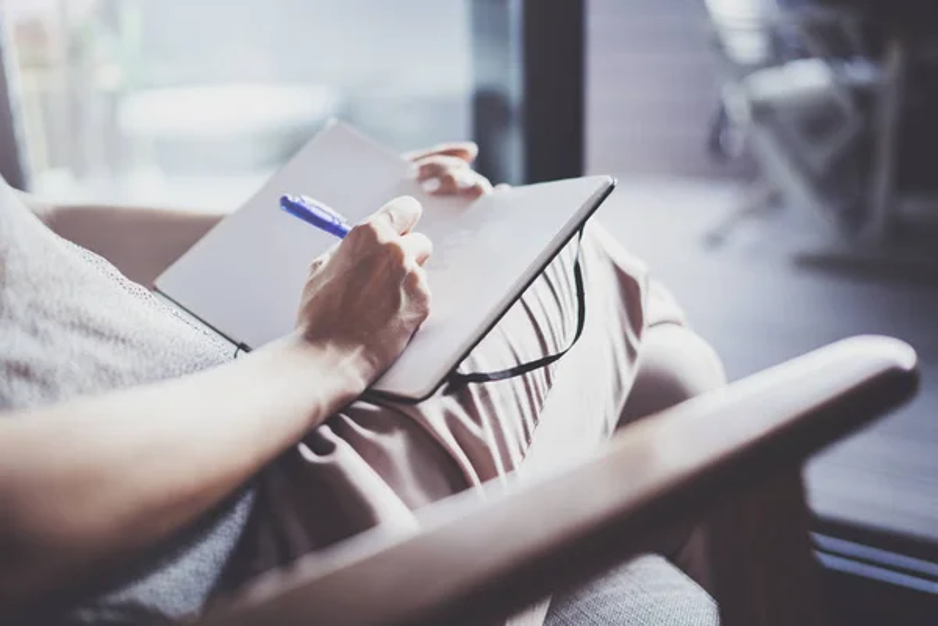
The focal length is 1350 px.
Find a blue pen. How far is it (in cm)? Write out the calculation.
Position in the image: (316, 215)
Edges: (280, 197), (350, 229)
Size in pixels = sqrt((350 - 280)**2 + (229 - 197)**2) = 77 px
True size ~ 4.5 cm
Depth = focal length * true size / size in pixels = 1350 * 4.5 / 77 = 78.9 cm
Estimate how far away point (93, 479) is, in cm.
55.7
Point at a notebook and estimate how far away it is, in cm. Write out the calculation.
Position in the image: (357, 187)
Edges: (157, 280), (604, 199)
Size in pixels = sqrt((604 - 157)**2 + (280 - 199)**2) = 454 px
True size ~ 27.6 cm
Depth = focal length * true size / size in pixels = 1350 * 27.6 / 454 = 82.1 cm
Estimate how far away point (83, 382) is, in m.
0.623
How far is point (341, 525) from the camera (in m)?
0.639
